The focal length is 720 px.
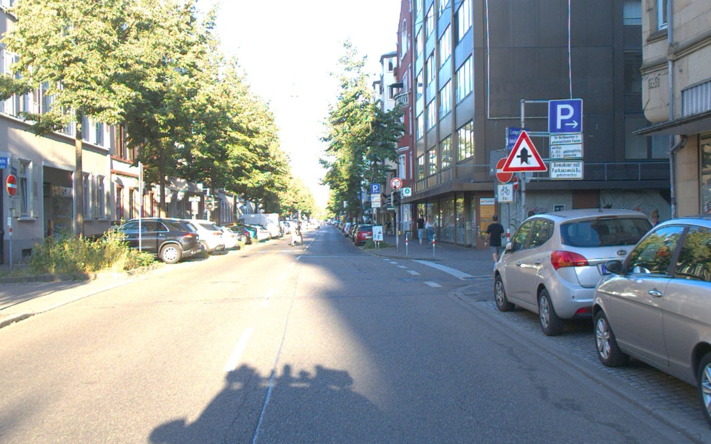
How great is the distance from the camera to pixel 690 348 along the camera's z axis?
18.7 ft

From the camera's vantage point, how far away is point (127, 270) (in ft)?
69.5

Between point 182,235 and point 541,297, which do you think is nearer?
point 541,297

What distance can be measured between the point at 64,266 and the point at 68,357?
13109 millimetres

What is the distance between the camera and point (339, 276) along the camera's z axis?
795 inches

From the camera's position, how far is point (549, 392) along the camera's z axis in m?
6.55

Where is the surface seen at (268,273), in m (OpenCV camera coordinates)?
(-2.58, 1.46, 21.34)

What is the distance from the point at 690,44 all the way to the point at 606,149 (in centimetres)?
2164

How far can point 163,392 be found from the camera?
21.2ft

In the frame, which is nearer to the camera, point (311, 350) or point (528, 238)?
point (311, 350)

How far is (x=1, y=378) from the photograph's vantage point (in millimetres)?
7181

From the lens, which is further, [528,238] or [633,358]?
[528,238]

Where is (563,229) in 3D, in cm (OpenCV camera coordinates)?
(282, 9, 980)

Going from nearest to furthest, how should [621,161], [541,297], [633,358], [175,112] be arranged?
[633,358] → [541,297] → [175,112] → [621,161]

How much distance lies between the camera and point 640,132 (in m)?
14.3

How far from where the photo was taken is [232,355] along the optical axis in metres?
8.22

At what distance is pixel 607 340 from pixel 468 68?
31919mm

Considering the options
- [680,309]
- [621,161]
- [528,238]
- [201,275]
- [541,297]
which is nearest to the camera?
[680,309]

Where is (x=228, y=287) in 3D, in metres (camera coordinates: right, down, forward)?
(-3.03, 1.48, 16.98)

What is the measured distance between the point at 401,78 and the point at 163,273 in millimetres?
49994

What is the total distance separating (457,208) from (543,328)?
30.9 metres

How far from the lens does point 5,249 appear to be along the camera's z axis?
28034 mm

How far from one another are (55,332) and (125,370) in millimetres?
3281
